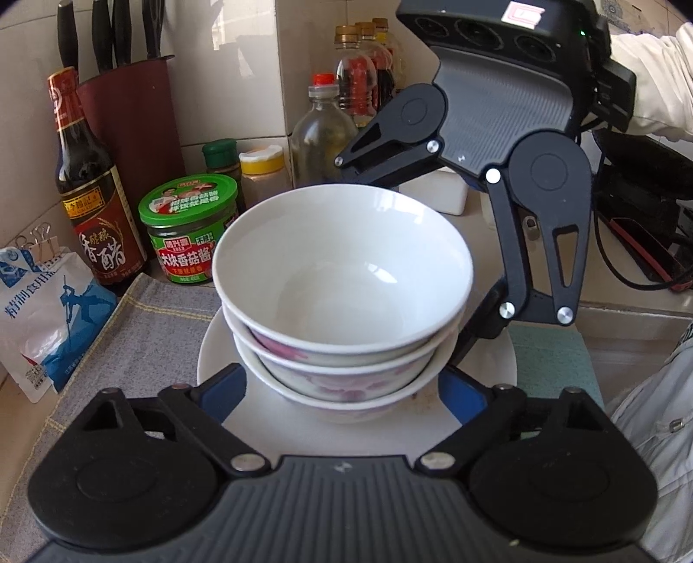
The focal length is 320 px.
**What's the depth to point (199,262)?
(1) 27.3 centimeters (2) 6.8 centimeters (3) 13.7 centimeters**
1

**How far off is the white plate seen at (208,360) from whoever took this picture?
(1) 7.7 centimeters (2) 16.5 centimeters**
2

**How far from the grey cloth seen at (143,329) is the white plate seen at (208,360)?
(1) 12.6 centimeters (2) 6.4 centimeters**
1

**which of point (423,91) and the grey cloth seen at (143,329) does the camera see from farther away
(1) point (423,91) (2) the grey cloth seen at (143,329)**
2

**What distance separates point (112,248) from the camera?
(1) 67.1 centimeters (2) 40.9 centimeters (3) 24.9 centimeters (4) 15.2 centimeters**
3

**How far off is point (265,65) from whoever took this picture?
(1) 48.7 centimeters (2) 27.1 centimeters (3) 87.5 centimeters (4) 15.1 centimeters**
2

